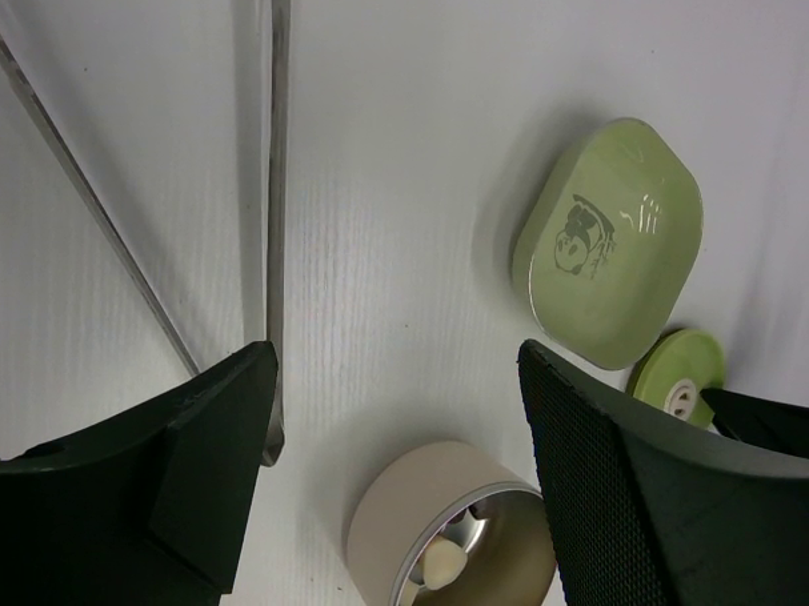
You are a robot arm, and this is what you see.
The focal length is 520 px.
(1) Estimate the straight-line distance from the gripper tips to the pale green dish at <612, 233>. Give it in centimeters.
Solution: 27.5
